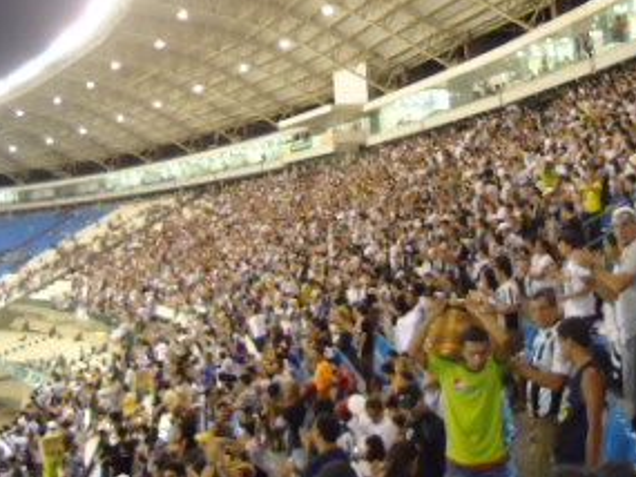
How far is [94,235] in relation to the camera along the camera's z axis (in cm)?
5025

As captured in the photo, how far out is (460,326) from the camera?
455cm

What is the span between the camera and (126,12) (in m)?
27.4

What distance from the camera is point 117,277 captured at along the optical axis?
125 feet

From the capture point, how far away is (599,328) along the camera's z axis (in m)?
6.25

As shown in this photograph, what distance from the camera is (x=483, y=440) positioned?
14.8ft

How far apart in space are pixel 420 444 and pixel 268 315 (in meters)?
11.9

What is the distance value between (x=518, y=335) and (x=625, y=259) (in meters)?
3.31

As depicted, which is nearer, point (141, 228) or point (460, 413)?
point (460, 413)

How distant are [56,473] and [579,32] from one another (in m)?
19.7

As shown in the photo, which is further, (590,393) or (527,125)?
(527,125)

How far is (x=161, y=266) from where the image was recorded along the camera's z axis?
36.3 meters

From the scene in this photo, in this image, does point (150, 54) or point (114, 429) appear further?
point (150, 54)

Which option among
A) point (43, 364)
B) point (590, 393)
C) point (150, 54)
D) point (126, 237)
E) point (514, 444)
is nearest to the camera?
point (590, 393)

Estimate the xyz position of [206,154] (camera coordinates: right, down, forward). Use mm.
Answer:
(-6974, -5399, 51103)

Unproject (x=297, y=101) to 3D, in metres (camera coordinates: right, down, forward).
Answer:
(-1.13, -7.95, 45.77)

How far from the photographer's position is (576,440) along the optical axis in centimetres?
461

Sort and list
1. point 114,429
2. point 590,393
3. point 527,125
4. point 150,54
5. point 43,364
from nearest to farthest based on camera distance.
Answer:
point 590,393
point 114,429
point 527,125
point 43,364
point 150,54

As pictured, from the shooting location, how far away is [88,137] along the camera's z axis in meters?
53.6

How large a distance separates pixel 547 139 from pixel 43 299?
29.7 meters

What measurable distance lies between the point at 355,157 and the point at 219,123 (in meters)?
15.6

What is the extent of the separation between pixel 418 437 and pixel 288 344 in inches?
329

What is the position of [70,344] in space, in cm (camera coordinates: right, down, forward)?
(-1015, 420, 3516)
